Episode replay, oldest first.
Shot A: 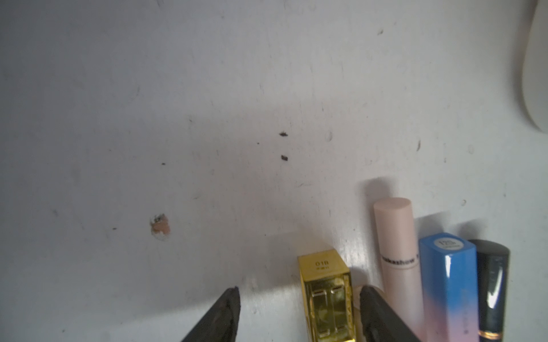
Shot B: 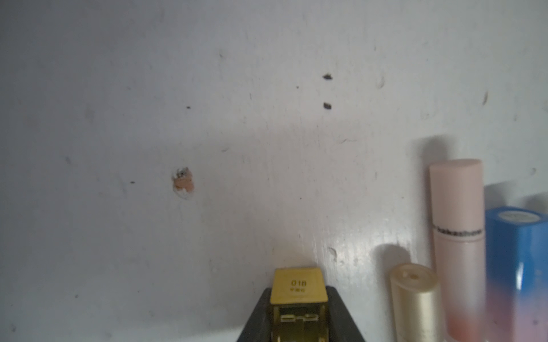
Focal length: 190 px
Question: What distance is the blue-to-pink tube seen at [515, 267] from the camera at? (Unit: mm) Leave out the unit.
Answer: 89

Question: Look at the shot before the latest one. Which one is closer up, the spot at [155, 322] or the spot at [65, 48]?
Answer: spot at [65, 48]

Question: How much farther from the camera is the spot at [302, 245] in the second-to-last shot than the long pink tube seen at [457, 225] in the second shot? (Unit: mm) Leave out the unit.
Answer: 24

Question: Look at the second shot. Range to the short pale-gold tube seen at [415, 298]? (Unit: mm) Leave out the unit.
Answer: 87

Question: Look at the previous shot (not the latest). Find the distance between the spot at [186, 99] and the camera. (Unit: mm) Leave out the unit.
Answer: 91

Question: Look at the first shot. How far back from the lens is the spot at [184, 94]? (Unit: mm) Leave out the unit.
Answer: 91

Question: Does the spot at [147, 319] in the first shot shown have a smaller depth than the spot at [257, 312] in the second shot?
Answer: no

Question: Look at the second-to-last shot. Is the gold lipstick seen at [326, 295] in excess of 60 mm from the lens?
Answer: yes

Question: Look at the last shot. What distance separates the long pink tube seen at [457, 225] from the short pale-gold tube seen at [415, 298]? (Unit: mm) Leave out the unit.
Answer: 36

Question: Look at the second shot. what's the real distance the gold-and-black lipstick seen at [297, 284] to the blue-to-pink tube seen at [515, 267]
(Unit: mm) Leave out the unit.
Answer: 102

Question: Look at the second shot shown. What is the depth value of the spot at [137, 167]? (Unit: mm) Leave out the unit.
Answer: 83

